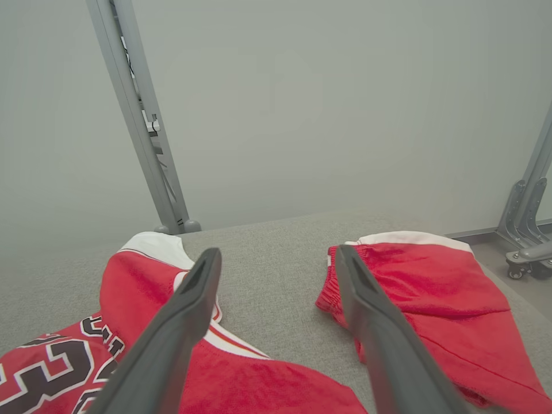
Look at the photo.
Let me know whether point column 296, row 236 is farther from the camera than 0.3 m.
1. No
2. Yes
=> 2
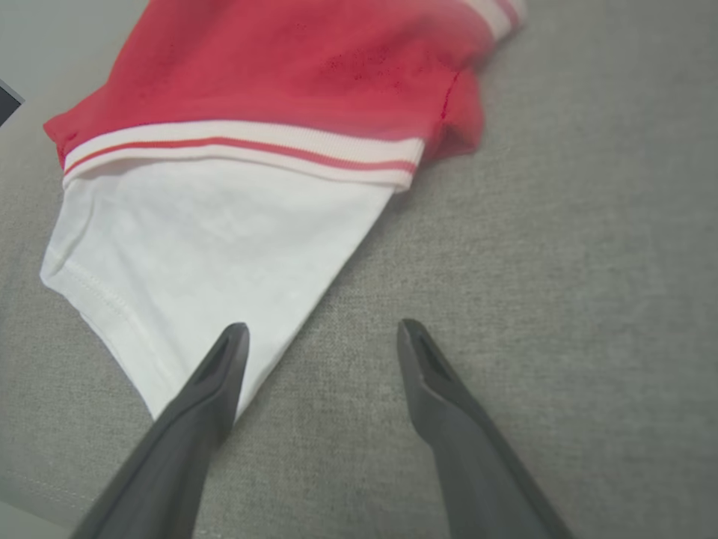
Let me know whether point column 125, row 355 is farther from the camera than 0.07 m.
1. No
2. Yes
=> 2
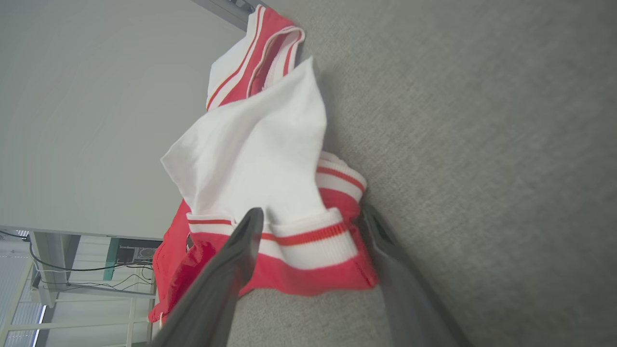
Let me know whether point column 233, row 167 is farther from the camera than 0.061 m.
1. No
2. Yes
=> 2
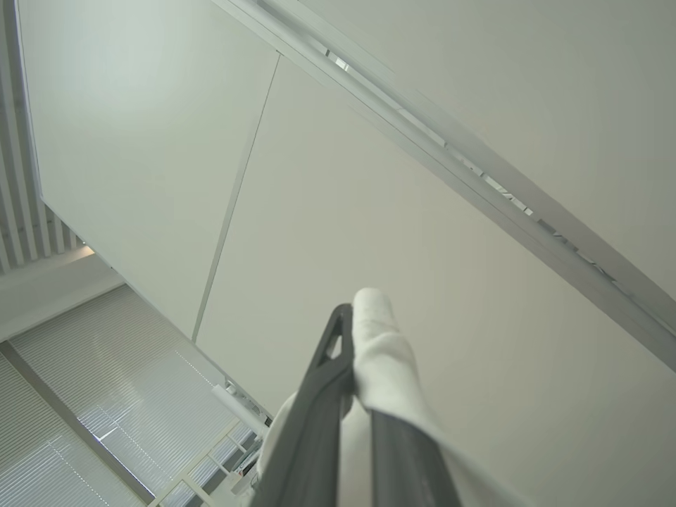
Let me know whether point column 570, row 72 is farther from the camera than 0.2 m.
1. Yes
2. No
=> 1
